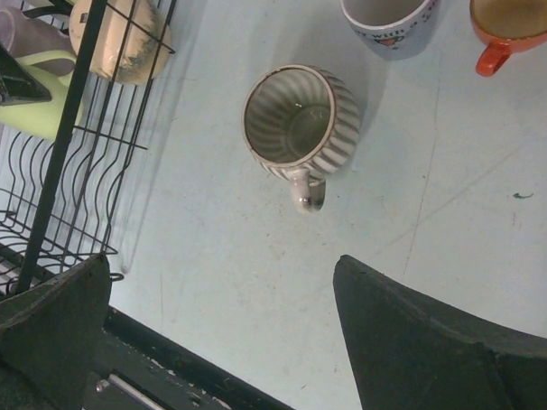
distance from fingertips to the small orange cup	280 millimetres
